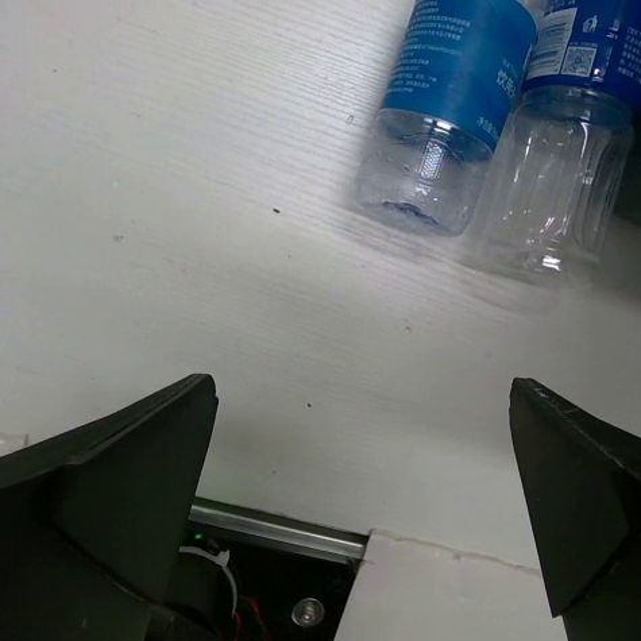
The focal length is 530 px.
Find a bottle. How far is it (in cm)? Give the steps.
Position in the image: (456, 80)
Edge pixels: (388, 90), (501, 129)
Size in pixels = √((501 - 388)² + (129 - 90)²) = 120 px
True size ≈ 5.8 cm
Distance = focal length × true size / size in pixels = 530 × 5.8 / 120 = 25.6 cm
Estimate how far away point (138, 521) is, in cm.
10.3
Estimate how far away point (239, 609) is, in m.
0.323
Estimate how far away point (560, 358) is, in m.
0.332
